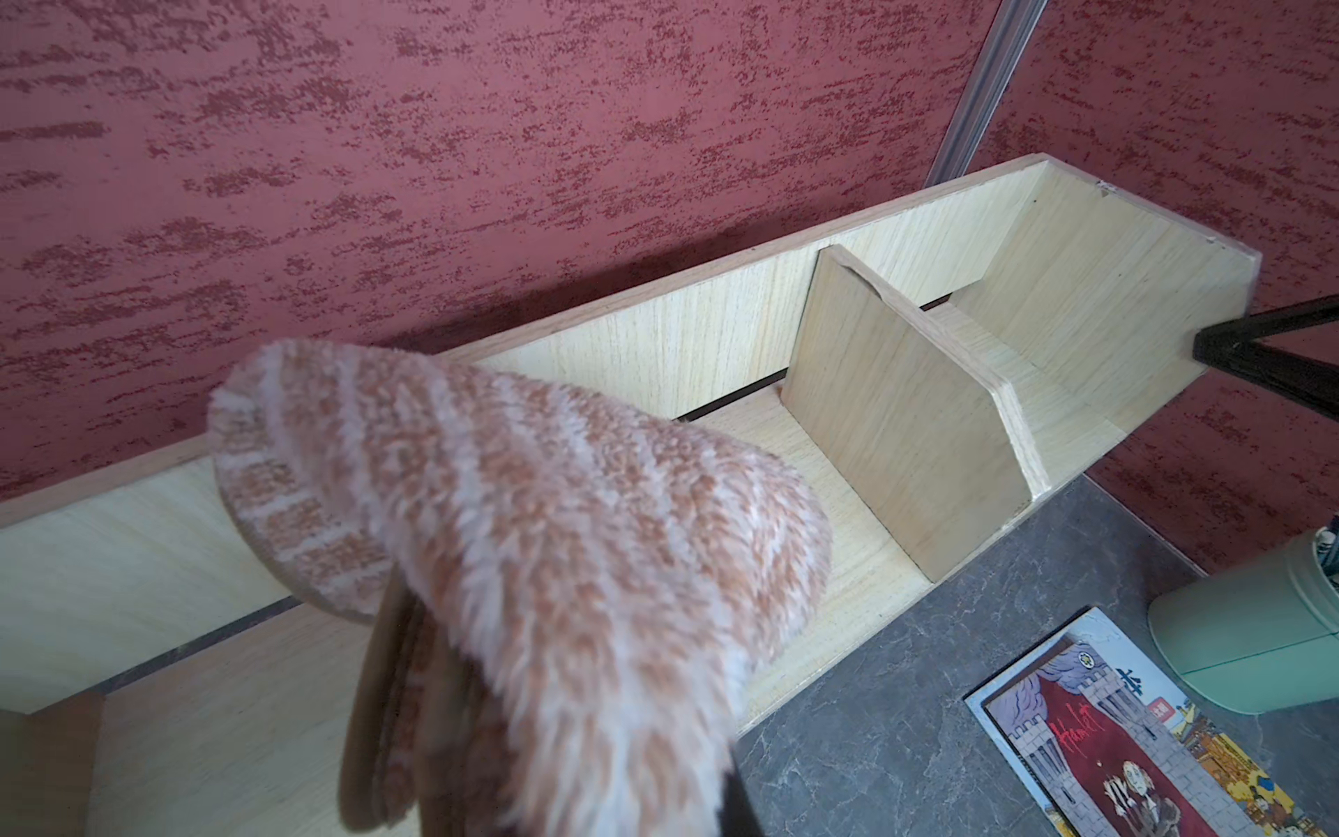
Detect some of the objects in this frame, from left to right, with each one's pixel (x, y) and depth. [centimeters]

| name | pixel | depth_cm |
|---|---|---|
| wooden shelf | [108, 572] | 15.7 |
| wooden shelf | [244, 734] | 20.0 |

